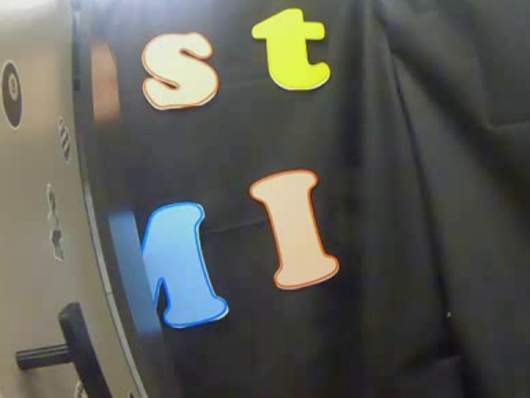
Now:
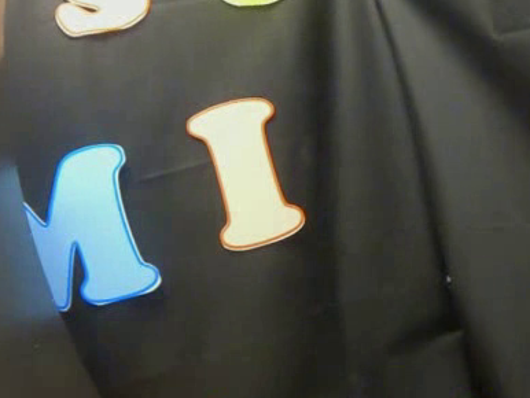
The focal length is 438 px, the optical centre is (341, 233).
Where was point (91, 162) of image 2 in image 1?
[177, 216]
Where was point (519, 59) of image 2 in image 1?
[508, 147]
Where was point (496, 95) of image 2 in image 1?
[489, 174]
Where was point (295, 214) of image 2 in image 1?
[332, 263]
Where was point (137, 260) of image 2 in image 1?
[211, 294]
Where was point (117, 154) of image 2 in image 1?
[197, 211]
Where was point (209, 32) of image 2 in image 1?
[265, 109]
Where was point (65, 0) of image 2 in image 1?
[149, 75]
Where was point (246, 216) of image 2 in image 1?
[294, 262]
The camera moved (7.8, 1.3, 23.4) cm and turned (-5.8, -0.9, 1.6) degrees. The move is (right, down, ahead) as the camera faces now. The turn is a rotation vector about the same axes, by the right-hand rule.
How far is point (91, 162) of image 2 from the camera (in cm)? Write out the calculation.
Same point in image 1: (177, 216)
Lens distortion: too large to triangulate
Depth ≈ 61.9 cm
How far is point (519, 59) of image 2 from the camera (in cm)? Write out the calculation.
Same point in image 1: (508, 147)
Lens distortion: too large to triangulate
Depth ≈ 62.3 cm
